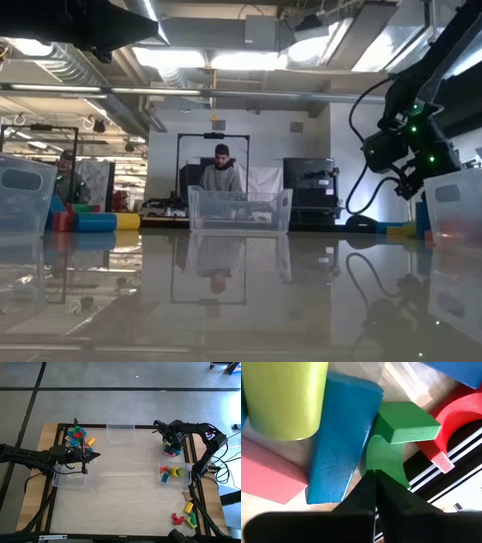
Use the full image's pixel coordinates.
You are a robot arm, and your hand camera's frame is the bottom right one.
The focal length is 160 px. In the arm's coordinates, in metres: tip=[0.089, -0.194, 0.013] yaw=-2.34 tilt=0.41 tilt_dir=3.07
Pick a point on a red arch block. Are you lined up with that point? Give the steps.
Red arch block: pixel (470, 410)
Where the gripper would land: (369, 472)
Offset right in the image ≈ 0.068 m
Offset up in the image ≈ 0.039 m
Image right, in the arm's axes = (cos(yaw), sin(yaw)) = (cos(-2.34), sin(-2.34)) = (-0.696, -0.718)
Image up, in the arm's axes = (-sin(yaw), cos(yaw)) = (0.718, -0.696)
Move = offset right × image right + offset up × image up = 0.068 × (-0.696, -0.718) + 0.039 × (0.718, -0.696) = (-0.019, -0.076) m
Target = tip + move = (0.089, -0.194) + (-0.019, -0.076) = (0.070, -0.270) m
Length of the move = √((-0.019)² + (-0.076)²) = 0.078 m
Lined up (within 0.02 m)? 0.078 ≥ 0.02, so no
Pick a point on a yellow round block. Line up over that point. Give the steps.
Yellow round block: pixel (282, 397)
Where the gripper would land: (369, 472)
Offset right in the image ≈ -0.040 m
Offset up in the image ≈ 0.063 m
Image right, in the arm's axes = (cos(yaw), sin(yaw)) = (cos(-2.34), sin(-2.34)) = (-0.696, -0.718)
Image up, in the arm's axes = (-sin(yaw), cos(yaw)) = (0.718, -0.696)
Move = offset right × image right + offset up × image up = -0.040 × (-0.696, -0.718) + 0.063 × (0.718, -0.696) = (0.073, -0.015) m
Target = tip + move = (0.089, -0.194) + (0.073, -0.015) = (0.162, -0.209) m
Length of the move = √(0.073² + (-0.015)²) = 0.075 m
Already lined up (within 0.02 m)? 0.075 ≥ 0.02, so no
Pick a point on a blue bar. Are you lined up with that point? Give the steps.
Blue bar: pixel (340, 447)
Where the gripper would land: (369, 472)
Offset right in the image ≈ -0.020 m
Offset up in the image ≈ 0.028 m
Image right, in the arm's axes = (cos(yaw), sin(yaw)) = (cos(-2.34), sin(-2.34)) = (-0.696, -0.718)
Image up, in the arm's axes = (-sin(yaw), cos(yaw)) = (0.718, -0.696)
Move = offset right × image right + offset up × image up = -0.020 × (-0.696, -0.718) + 0.028 × (0.718, -0.696) = (0.034, -0.005) m
Target = tip + move = (0.089, -0.194) + (0.034, -0.005) = (0.123, -0.199) m
Length of the move = √(0.034² + (-0.005)²) = 0.034 m
Lined up (within 0.02 m)? 0.034 ≥ 0.02, so no
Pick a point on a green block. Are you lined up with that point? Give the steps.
Green block: pixel (390, 447)
Where the gripper would land: (369, 472)
Offset right in the image ≈ 0.015 m
Offset up in the image ≈ 0.017 m
Image right, in the arm's axes = (cos(yaw), sin(yaw)) = (cos(-2.34), sin(-2.34)) = (-0.696, -0.718)
Image up, in the arm's axes = (-sin(yaw), cos(yaw)) = (0.718, -0.696)
Move = offset right × image right + offset up × image up = 0.015 × (-0.696, -0.718) + 0.017 × (0.718, -0.696) = (0.002, -0.023) m
Target = tip + move = (0.089, -0.194) + (0.002, -0.023) = (0.091, -0.217) m
Length of the move = √(0.002² + (-0.023)²) = 0.023 m
Lined up (within 0.02 m)? 0.023 ≥ 0.02, so no
